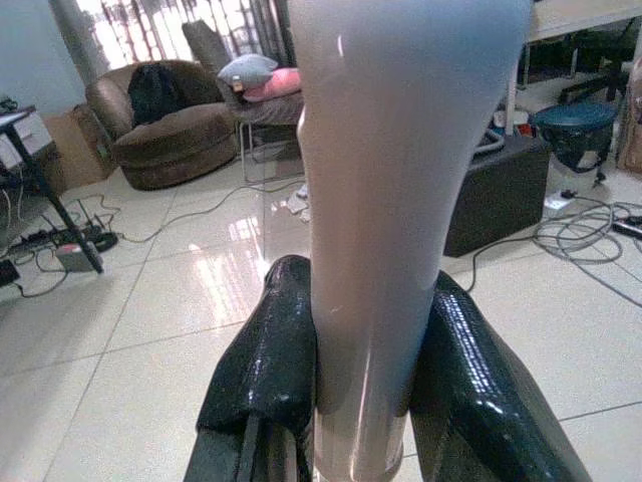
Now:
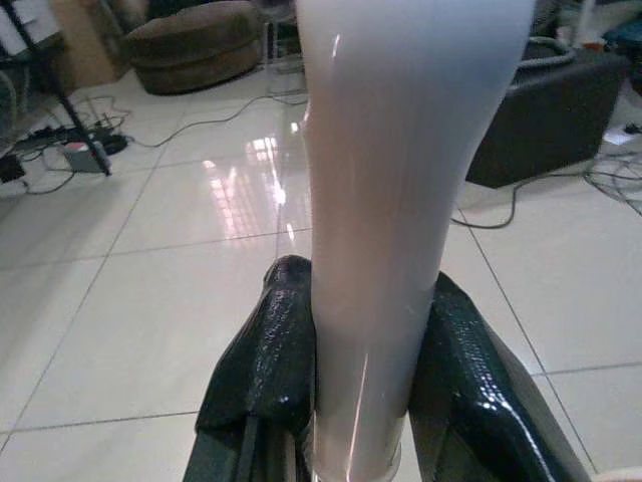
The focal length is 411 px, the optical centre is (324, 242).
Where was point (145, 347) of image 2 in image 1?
[146, 442]
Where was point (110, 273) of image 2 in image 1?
[108, 370]
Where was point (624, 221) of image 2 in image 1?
[571, 278]
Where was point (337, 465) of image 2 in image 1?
moved
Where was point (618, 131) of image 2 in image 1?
[555, 197]
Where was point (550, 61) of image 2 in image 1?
[488, 148]
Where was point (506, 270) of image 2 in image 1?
hidden
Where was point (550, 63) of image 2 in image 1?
[488, 150]
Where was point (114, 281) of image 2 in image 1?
[112, 378]
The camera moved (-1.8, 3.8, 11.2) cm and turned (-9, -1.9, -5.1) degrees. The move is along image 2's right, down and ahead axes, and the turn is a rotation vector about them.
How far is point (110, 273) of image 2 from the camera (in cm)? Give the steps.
In image 1: (108, 370)
Lens distortion: small
Without the rotation = (108, 370) rotated by (9, 1.9, 5.1) degrees = (124, 283)
Parallax in x = 124 - 110 = 14 px
Pixels from centre = 124 - 324 = -200 px
Depth = (focal length * move right - pixels from centre * move ahead) / parallax = (411 * (-1.8) - (-200) * 11.2) / 14 = (-739.8 - (-2240)) / 14 = 1500.2 / 14 = 107.2 cm
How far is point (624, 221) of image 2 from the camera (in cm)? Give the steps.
In image 1: (571, 278)
Lens distortion: small
Without the rotation = (571, 278) rotated by (9, 1.9, 5.1) degrees = (587, 236)
Parallax in x = 587 - 624 = -37 px
Pixels from centre = 587 - 324 = 263 px
Depth = (focal length * move right - pixels from centre * move ahead) / parallax = (411 * (-1.8) - 263 * 11.2) / (-37) = (-739.8 - 2945.6) / (-37) = -3685.4 / (-37) = 99.6 cm
